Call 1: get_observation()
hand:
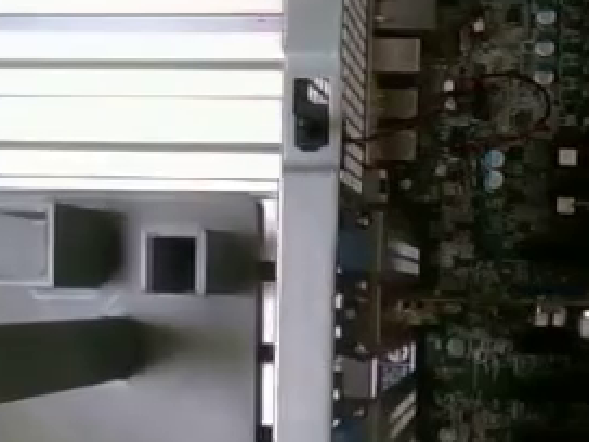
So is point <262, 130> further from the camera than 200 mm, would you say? yes
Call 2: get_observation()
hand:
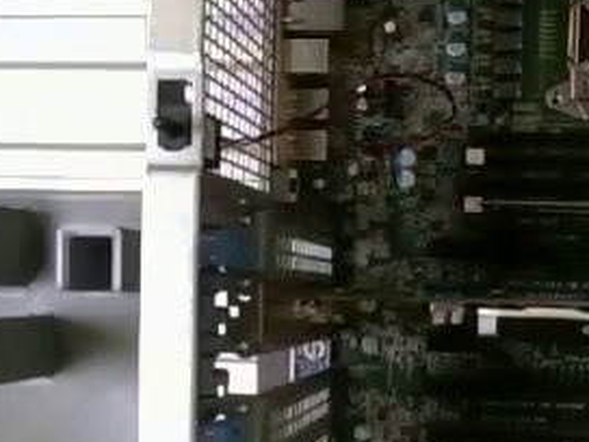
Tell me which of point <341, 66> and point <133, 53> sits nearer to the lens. point <341, 66>
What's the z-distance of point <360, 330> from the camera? approx. 387 mm
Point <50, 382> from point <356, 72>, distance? approx. 212 mm
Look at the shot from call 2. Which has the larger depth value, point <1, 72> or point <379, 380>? point <1, 72>
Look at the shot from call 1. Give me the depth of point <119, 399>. approx. 430 mm
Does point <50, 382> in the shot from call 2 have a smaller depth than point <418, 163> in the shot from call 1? no
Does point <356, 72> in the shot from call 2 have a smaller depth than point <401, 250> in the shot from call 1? no
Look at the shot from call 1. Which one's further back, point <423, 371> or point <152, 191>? point <152, 191>
